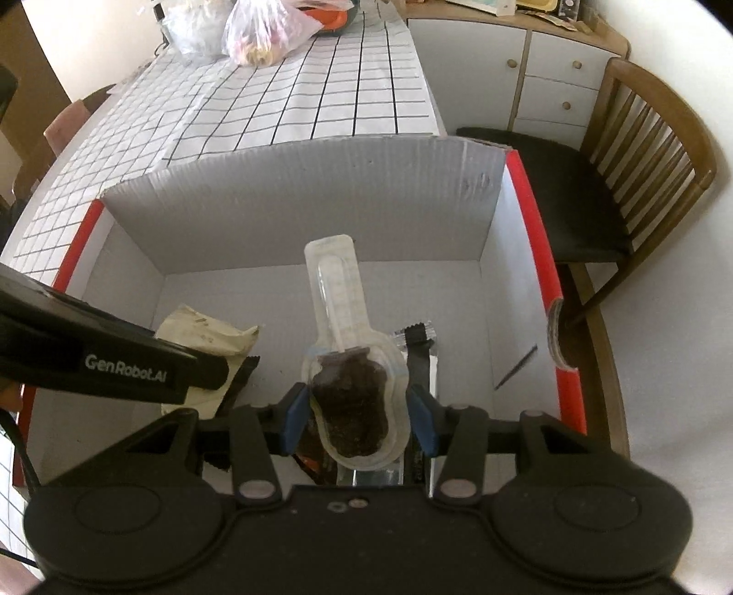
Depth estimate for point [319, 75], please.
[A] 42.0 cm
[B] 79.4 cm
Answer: A
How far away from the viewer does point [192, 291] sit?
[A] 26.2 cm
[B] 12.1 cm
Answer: A
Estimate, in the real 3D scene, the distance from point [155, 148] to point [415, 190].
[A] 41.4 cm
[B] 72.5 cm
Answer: A
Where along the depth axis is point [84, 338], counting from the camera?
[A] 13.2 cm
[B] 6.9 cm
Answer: B
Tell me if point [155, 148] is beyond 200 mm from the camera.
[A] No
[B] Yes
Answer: B
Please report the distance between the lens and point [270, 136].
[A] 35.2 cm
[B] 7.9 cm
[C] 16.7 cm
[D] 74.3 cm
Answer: A
